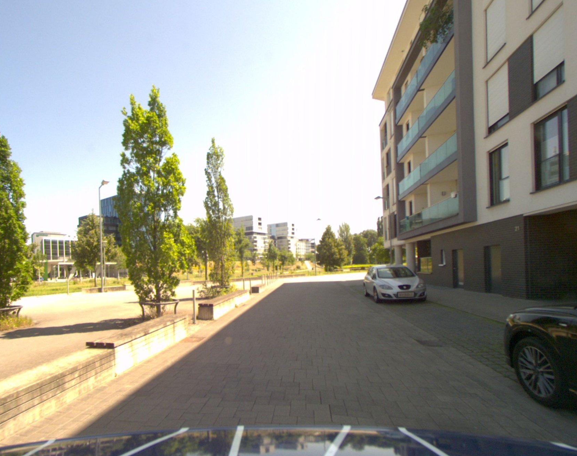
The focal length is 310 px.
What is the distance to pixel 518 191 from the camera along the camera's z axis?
12733 millimetres

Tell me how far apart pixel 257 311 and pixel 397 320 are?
487 cm

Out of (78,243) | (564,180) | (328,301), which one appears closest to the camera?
(564,180)

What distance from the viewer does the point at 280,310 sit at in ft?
37.8

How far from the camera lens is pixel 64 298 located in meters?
17.7

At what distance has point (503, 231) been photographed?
1357 centimetres

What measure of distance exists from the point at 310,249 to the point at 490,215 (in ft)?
89.6

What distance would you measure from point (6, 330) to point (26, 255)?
7.69 feet

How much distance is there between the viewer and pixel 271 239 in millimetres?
62143

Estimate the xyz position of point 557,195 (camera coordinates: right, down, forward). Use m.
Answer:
(7.76, -0.84, 10.87)

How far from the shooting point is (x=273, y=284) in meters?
27.0

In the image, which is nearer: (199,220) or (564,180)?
(564,180)

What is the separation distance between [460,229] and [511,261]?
4151mm

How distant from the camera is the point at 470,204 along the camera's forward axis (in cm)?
1536

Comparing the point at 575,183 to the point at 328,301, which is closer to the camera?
the point at 575,183

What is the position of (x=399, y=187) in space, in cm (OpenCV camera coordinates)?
(801, -290, 2594)

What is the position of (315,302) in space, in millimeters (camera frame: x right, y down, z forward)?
(1037, 3255, 13762)

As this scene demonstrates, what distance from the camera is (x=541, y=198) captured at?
1154cm

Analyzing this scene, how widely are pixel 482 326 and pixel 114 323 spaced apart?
10.2 metres

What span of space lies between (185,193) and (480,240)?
12.9m

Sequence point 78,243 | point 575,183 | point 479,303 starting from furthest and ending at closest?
1. point 78,243
2. point 479,303
3. point 575,183

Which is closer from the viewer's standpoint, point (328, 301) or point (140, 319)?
point (140, 319)

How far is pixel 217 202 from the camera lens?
54.5 ft
